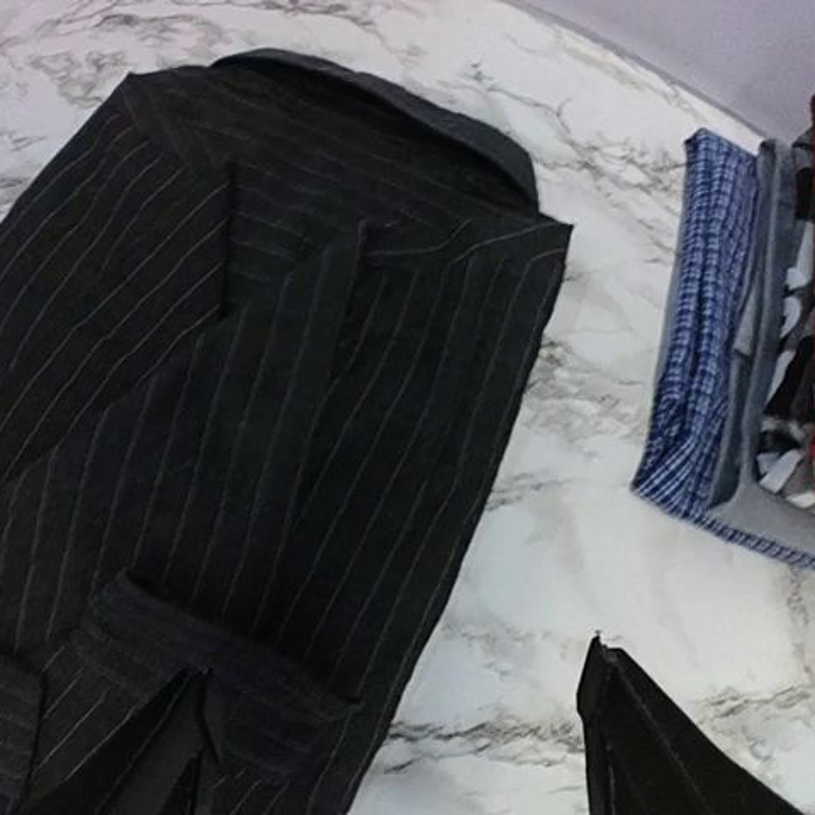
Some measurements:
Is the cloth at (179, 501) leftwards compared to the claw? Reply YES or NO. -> YES
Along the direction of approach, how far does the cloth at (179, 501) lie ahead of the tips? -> 9.3 centimeters
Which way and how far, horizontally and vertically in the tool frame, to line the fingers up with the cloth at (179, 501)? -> left 6.9 centimeters, then down 2.4 centimeters
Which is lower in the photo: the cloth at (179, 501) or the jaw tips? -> the jaw tips
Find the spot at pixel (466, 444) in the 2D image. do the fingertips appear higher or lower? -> lower
